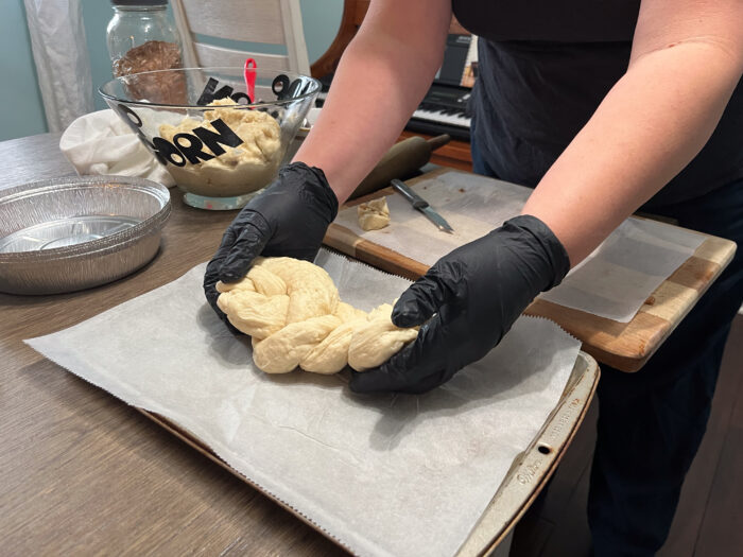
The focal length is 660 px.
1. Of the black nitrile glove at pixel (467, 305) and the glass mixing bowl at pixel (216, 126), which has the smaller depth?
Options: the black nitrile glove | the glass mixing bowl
the black nitrile glove
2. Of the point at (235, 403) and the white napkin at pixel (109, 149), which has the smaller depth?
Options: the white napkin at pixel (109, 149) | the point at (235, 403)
the point at (235, 403)
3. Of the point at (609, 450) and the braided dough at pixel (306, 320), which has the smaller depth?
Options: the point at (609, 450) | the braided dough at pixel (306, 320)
the braided dough at pixel (306, 320)
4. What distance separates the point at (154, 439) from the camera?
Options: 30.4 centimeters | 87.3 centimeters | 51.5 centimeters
51.5 centimeters
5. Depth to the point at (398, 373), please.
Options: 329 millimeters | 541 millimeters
541 millimeters
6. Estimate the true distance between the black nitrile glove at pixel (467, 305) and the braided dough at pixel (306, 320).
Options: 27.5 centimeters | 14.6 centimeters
14.6 centimeters
